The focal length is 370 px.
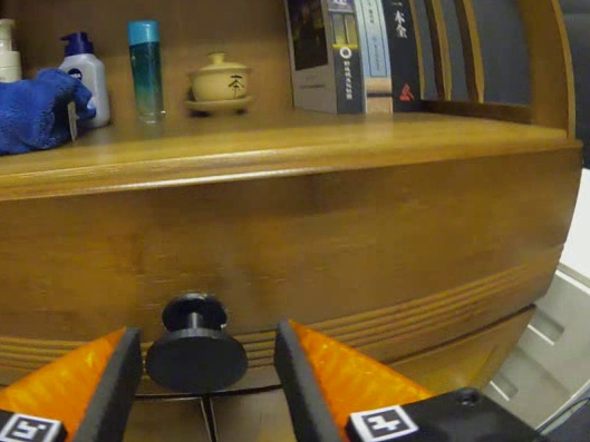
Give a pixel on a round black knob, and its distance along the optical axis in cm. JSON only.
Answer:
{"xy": [195, 349], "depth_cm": 13.1}

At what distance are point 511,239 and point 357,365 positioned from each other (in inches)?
6.49

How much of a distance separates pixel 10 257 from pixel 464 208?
0.233m

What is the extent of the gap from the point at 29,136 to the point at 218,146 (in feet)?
0.450

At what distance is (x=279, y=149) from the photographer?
0.512 ft

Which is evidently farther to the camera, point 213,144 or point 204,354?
point 213,144

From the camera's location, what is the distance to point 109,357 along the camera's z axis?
0.109 meters

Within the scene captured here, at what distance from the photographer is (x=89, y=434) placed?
0.063 metres

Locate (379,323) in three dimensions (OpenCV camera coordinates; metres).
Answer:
(0.050, 0.067, 0.198)

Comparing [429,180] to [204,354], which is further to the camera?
[429,180]

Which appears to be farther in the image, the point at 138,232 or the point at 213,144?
the point at 213,144

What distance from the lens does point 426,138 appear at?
0.610 feet

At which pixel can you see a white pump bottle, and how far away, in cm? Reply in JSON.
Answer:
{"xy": [3, 52], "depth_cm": 29.1}

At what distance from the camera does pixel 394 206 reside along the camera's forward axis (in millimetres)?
173

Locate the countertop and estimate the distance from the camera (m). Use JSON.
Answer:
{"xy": [264, 145], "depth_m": 0.167}

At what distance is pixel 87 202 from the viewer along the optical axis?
13.2 centimetres

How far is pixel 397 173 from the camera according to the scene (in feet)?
0.551

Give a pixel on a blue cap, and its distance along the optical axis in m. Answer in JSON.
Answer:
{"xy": [79, 46], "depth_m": 0.327}

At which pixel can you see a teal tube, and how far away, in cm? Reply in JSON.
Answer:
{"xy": [145, 70], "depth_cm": 36.3}

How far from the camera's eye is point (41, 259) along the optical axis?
134mm

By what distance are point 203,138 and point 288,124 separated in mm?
85

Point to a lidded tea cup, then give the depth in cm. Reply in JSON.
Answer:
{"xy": [219, 81], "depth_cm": 38.1}

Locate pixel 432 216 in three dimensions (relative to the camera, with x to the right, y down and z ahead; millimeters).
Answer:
(73, -1, 183)
